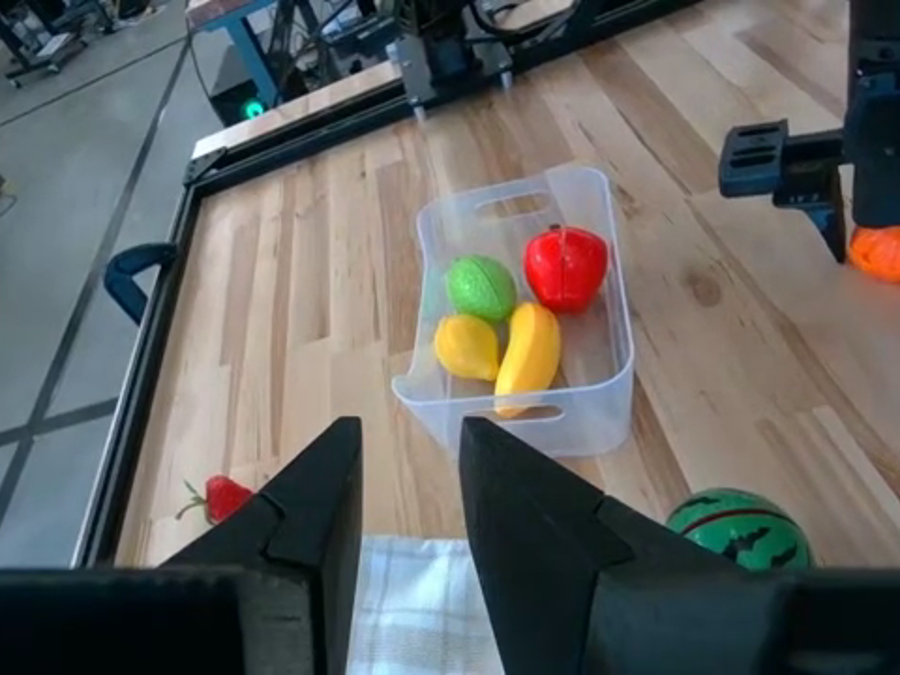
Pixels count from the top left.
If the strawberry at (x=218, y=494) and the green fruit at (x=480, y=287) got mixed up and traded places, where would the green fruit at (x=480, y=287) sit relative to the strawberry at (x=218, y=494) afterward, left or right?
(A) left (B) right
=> A
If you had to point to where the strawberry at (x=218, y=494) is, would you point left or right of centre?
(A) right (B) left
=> B
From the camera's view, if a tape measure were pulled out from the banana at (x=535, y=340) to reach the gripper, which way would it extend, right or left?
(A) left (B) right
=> A
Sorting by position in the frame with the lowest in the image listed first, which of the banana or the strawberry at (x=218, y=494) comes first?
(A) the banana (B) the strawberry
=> B
